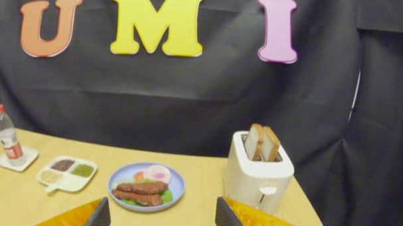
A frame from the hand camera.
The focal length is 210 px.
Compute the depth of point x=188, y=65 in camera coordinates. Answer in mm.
764 millimetres.
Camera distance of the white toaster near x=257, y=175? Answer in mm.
393 millimetres.
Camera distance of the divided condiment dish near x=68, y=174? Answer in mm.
479 millimetres.
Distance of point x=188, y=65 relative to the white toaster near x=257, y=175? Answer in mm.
525 millimetres.
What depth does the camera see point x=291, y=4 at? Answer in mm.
700 millimetres.
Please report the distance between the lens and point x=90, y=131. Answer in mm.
782 millimetres.
